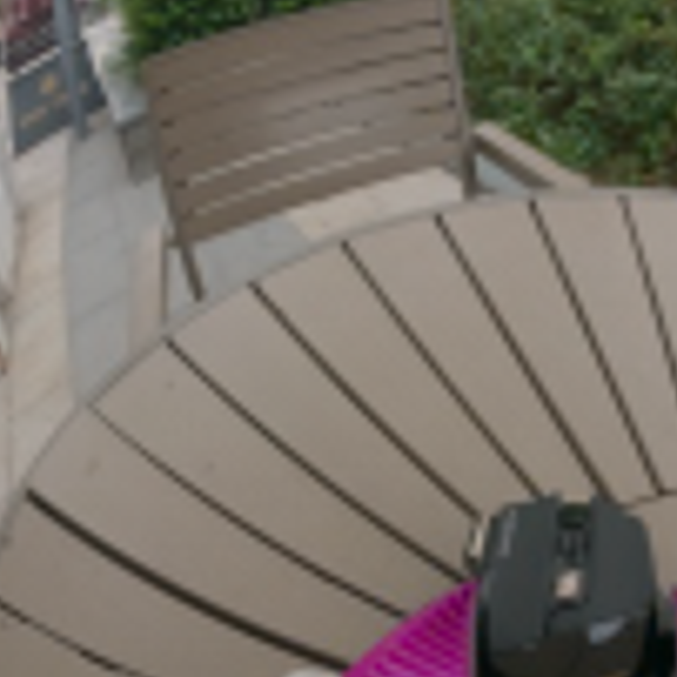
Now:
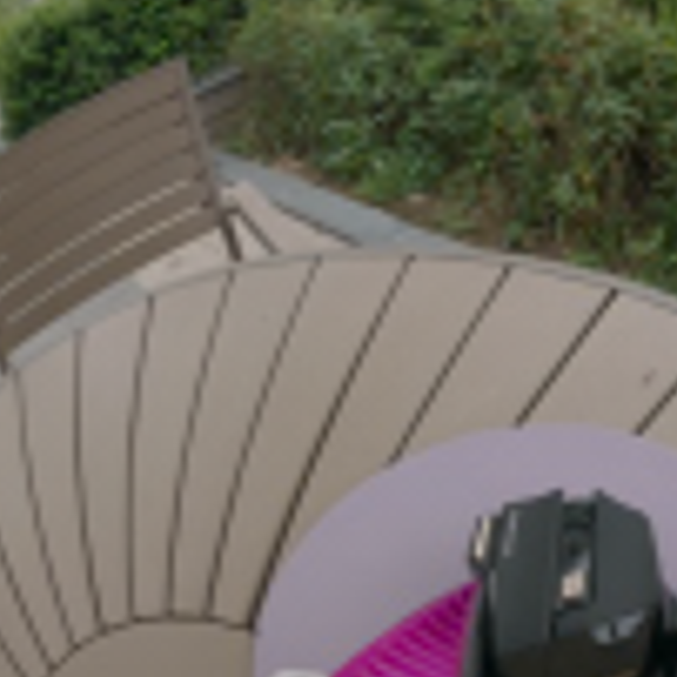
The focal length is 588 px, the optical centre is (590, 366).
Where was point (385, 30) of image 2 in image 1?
[560, 9]
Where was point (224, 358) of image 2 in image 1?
[664, 270]
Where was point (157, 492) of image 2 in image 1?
[644, 374]
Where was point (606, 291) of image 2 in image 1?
out of view
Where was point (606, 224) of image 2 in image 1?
out of view
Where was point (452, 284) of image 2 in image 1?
out of view
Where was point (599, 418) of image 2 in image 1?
out of view
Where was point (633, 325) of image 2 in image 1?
out of view
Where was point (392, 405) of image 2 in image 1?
out of view
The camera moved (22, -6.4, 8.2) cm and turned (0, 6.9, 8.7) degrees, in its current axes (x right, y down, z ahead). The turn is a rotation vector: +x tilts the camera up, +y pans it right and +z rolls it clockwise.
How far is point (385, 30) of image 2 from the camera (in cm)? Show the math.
In image 1: (560, 9)
Lens distortion: too large to triangulate
Depth ~ 184.4 cm
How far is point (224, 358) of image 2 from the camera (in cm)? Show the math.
In image 1: (664, 270)
Lens distortion: too large to triangulate
Depth ~ 31.3 cm
